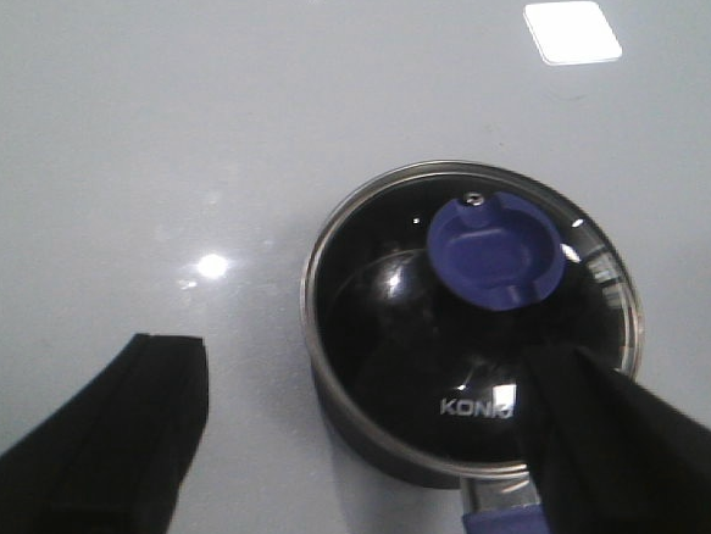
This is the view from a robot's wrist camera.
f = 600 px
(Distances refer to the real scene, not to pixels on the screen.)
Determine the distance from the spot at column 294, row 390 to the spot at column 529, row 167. 9.9 inches
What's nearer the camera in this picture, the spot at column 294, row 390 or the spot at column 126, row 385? the spot at column 126, row 385
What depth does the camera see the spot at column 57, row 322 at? 15.0 inches
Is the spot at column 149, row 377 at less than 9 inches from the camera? yes
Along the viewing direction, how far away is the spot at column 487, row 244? 10.8 inches
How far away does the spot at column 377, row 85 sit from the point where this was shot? 19.6 inches
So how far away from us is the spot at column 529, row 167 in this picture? 18.3 inches
